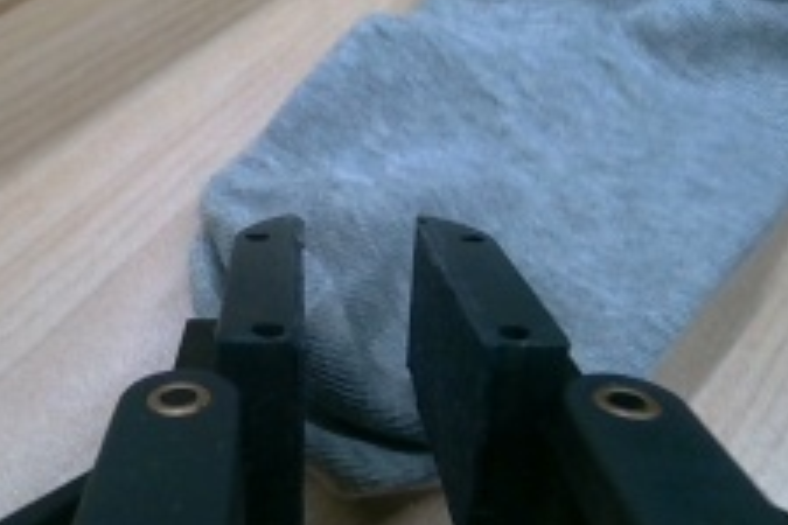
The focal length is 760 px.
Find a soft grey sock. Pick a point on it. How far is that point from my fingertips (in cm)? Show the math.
Where the fingertips would meet: pixel (348, 288), depth: about 11.4 cm
Soft grey sock: pixel (621, 85), depth: about 13.6 cm
Ahead = object depth - fingertip depth = 13.6 - 11.4 = 2.2 cm
Right of the fingertips: about 5.1 cm
Down from the fingertips: about -3.5 cm
Straight-line distance = sqrt(ahead^2 + right^2 + down^2) = sqrt(2.2^2 + 5.1^2 + (-3.5)^2) = 6.6 cm
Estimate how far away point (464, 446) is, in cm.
7.6
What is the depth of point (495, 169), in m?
0.12
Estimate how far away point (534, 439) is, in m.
0.07
